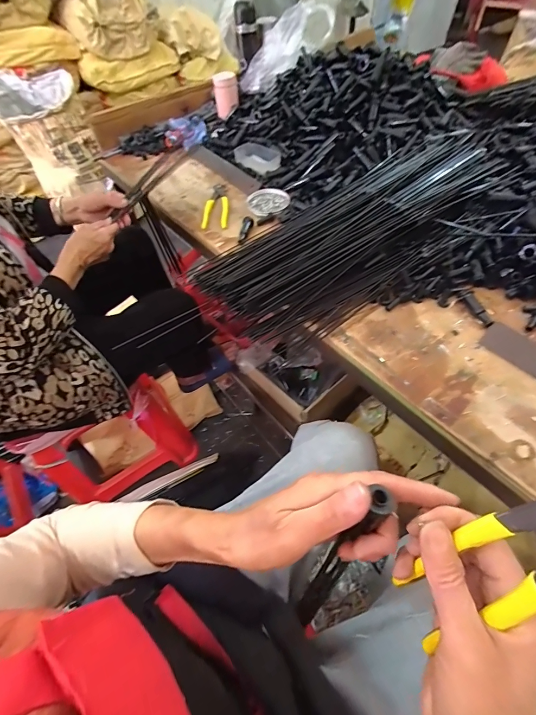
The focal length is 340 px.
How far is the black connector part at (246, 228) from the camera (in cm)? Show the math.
Edge pixels: (249, 216), (241, 244)
Actual size across the line of sight ~ 5.8 cm
Apparent size = sqrt((249 - 241)**2 + (244 - 216)**2) = 29 px
Depth = focal length * actual size / apparent size = 340 * 5.8 / 29 = 68.0 cm
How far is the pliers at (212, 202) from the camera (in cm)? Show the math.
Edge pixels: (214, 186), (207, 228)
Actual size across the line of sight ~ 9.4 cm
Apparent size = sqrt((214 - 207)**2 + (228 - 186)**2) = 43 px
Depth = focal length * actual size / apparent size = 340 * 9.4 / 43 = 74.3 cm
